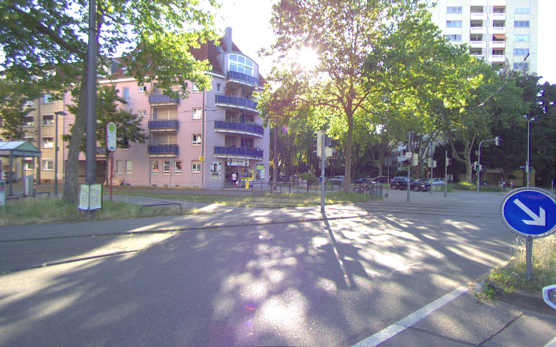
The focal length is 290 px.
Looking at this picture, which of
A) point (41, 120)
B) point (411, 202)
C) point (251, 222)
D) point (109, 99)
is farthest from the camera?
point (41, 120)

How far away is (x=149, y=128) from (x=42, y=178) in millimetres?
17689

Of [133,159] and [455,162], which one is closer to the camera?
[133,159]

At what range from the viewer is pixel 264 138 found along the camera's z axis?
36.4 metres

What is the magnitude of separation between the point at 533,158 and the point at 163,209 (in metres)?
55.6

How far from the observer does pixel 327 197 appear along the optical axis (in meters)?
19.0

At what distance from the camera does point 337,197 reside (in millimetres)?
18795

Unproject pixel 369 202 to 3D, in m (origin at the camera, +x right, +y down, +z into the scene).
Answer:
(5.15, 1.49, 16.33)

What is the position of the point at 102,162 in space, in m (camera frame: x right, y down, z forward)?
(-26.09, -1.84, 41.81)

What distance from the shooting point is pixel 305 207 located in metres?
13.7

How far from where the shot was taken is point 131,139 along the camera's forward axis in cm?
3312

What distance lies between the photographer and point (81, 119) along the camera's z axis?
40.7 feet

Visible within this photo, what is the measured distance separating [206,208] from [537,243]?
1088 centimetres

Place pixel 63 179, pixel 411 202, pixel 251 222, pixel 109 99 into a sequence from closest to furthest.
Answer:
pixel 251 222 → pixel 63 179 → pixel 411 202 → pixel 109 99

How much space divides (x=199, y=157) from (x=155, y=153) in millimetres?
5724

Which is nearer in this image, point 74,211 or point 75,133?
point 74,211

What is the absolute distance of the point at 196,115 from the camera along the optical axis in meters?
31.1

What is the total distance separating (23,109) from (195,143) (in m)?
21.7

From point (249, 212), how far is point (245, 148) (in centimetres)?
2214

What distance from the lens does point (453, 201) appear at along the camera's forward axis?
56.9ft

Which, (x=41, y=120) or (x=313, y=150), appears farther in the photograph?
(x=41, y=120)

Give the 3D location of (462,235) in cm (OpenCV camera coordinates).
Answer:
(489, 154, 766)

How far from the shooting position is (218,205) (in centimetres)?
1387
